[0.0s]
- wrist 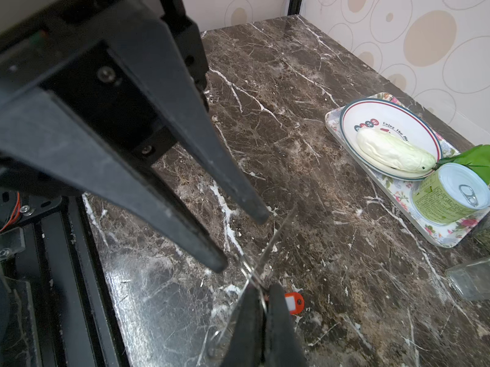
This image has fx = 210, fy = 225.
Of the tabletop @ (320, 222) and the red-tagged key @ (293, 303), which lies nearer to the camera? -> red-tagged key
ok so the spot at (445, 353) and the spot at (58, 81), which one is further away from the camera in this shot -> spot at (445, 353)
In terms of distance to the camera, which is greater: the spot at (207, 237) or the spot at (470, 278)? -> spot at (470, 278)
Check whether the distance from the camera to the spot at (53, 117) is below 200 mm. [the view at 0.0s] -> Yes.
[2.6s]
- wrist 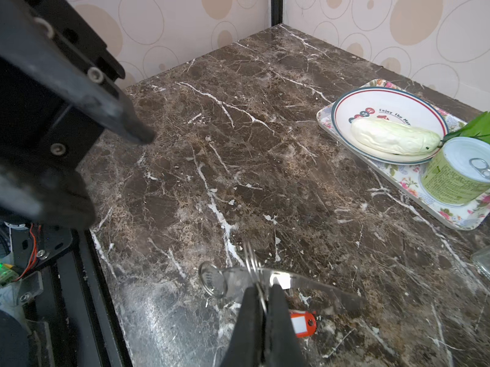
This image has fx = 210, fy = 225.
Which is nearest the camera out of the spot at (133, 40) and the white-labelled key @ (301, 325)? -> white-labelled key @ (301, 325)
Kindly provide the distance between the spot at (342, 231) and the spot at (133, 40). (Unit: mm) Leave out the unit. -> 649
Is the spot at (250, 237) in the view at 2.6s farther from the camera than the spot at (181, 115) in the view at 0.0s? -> Yes.
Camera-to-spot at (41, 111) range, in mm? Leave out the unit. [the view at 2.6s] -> 110
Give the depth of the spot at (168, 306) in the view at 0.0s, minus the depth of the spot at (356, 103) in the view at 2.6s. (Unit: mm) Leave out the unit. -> -156
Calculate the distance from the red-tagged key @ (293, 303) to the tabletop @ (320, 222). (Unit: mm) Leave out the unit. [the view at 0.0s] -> 114
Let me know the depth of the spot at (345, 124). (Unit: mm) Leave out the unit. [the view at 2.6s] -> 379
